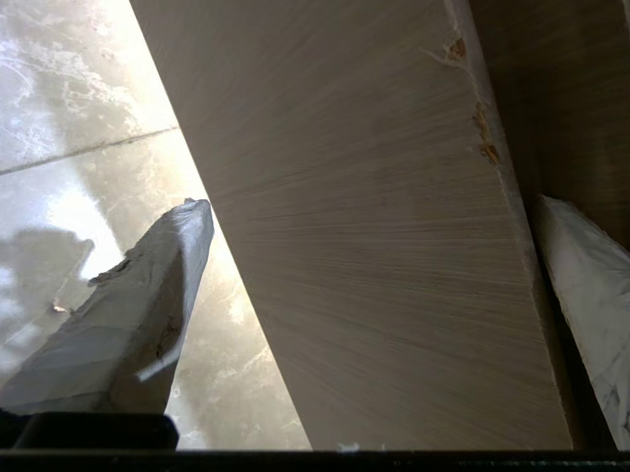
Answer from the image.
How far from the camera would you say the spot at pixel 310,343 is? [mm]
228 mm
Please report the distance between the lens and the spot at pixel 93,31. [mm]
457 mm
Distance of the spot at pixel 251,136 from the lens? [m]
0.195 m
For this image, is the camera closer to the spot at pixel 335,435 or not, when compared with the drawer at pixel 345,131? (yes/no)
no
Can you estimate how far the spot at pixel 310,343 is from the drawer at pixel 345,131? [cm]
12.9 cm
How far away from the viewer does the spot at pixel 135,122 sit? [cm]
47.5 cm
